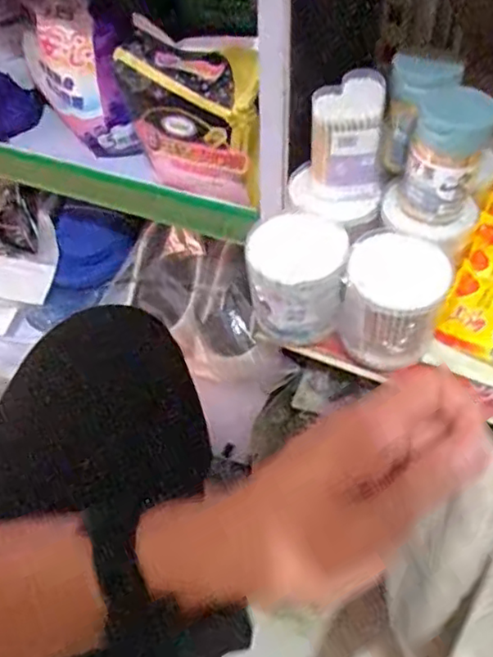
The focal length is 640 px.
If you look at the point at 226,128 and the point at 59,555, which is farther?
the point at 226,128

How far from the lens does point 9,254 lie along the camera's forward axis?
0.80 meters

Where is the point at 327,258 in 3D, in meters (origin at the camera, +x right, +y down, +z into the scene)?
(0.055, -0.048, 0.435)

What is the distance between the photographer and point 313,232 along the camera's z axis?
0.45 meters

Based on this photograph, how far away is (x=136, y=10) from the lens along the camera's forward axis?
53.0 cm

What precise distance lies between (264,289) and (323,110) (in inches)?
5.15

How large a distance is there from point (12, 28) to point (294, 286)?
418 millimetres

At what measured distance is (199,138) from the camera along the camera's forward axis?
538 millimetres

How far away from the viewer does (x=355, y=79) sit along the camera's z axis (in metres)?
0.45

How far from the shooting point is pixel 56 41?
60.1 centimetres

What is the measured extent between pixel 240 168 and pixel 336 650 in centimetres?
60.3

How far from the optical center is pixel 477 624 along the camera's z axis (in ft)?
0.98

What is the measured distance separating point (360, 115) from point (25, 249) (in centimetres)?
51.6

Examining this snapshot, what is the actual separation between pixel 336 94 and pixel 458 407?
250mm

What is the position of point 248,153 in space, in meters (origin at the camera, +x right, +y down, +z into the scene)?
(0.002, -0.146, 0.528)

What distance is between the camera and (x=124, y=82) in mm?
561

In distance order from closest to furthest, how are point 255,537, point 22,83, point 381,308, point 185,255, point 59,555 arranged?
point 255,537 → point 59,555 → point 381,308 → point 22,83 → point 185,255

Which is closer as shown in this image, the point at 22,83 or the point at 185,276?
the point at 22,83

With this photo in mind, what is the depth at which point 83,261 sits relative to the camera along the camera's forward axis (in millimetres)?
836

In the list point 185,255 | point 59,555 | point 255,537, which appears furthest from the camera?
point 185,255

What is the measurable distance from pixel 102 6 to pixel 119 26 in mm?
21

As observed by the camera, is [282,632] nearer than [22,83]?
No

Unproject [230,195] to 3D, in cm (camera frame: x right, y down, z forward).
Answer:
(-1.4, -12.1, 57.8)
